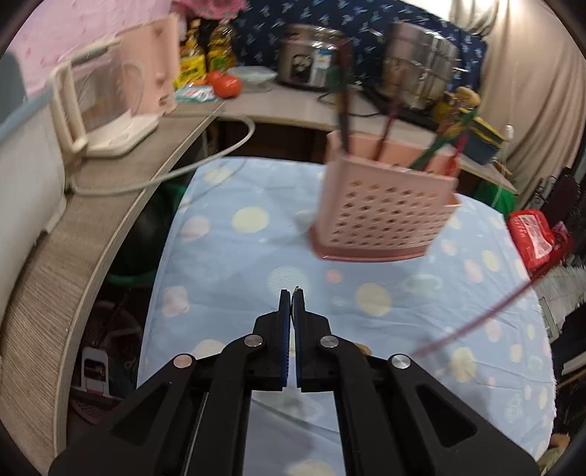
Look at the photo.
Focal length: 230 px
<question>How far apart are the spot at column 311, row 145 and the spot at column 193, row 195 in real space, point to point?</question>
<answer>0.446 metres</answer>
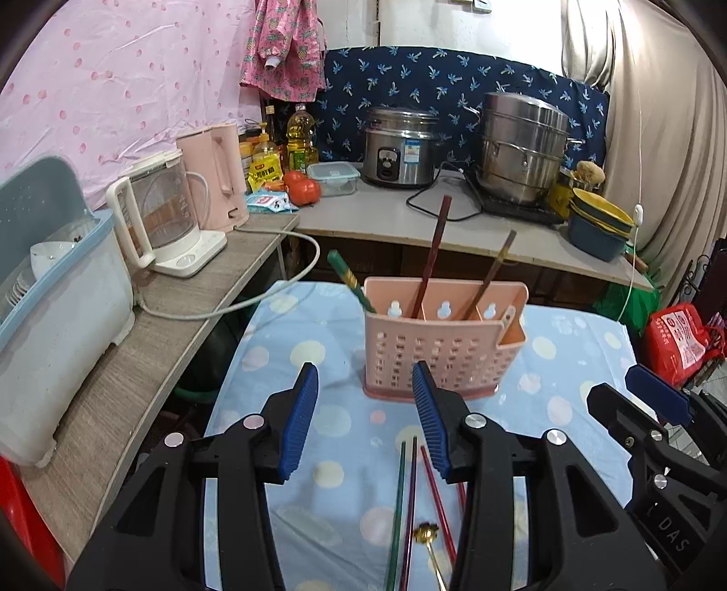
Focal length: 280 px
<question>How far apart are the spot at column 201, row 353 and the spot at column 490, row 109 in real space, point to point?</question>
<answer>0.952 metres</answer>
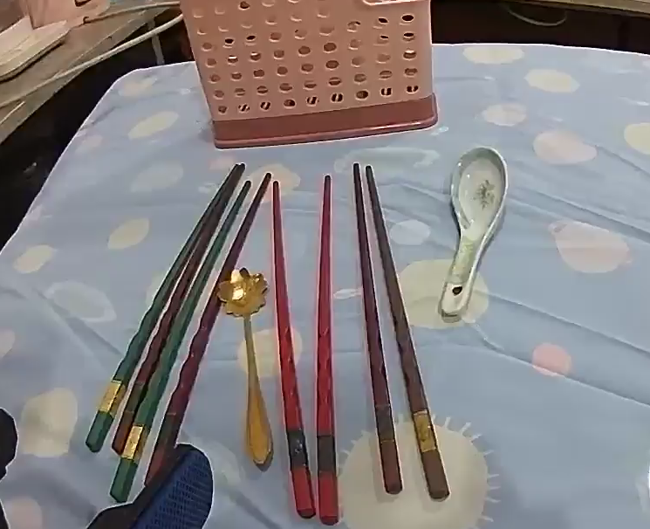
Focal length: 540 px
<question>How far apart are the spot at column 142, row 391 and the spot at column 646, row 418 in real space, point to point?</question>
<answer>0.244 metres</answer>
